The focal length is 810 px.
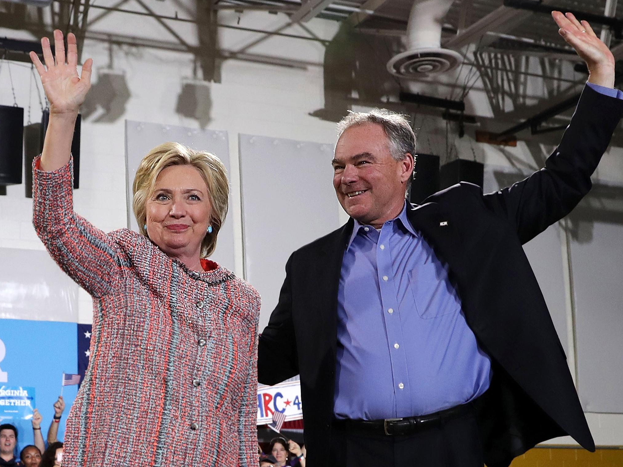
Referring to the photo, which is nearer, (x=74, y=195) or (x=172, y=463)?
(x=172, y=463)

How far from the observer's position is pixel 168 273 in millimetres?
1884

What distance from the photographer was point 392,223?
2551 millimetres

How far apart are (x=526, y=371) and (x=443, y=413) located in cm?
25

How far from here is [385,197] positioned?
2.55 m

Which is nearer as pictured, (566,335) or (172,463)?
(172,463)

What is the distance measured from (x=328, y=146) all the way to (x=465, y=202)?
5.90 meters

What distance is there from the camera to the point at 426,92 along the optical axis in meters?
9.19

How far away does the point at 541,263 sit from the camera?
29.9 feet

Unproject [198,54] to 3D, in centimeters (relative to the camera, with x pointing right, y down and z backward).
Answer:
(-113, -180, -812)

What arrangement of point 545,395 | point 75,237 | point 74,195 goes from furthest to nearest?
point 74,195 → point 545,395 → point 75,237

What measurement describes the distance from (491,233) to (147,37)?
246 inches

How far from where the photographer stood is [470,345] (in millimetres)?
2300

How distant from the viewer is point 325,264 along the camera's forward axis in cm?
251

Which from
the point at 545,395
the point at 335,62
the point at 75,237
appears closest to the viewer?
the point at 75,237

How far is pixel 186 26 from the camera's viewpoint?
320 inches

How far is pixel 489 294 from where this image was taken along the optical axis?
2.30 metres

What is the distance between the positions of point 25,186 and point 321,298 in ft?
17.7

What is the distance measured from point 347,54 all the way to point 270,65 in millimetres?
956

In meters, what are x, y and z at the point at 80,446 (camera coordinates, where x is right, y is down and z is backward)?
(-0.50, 0.46, -1.73)

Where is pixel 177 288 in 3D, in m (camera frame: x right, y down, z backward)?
(-0.31, 0.13, -1.88)

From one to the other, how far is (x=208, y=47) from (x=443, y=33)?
266 cm

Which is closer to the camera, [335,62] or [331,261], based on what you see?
[331,261]
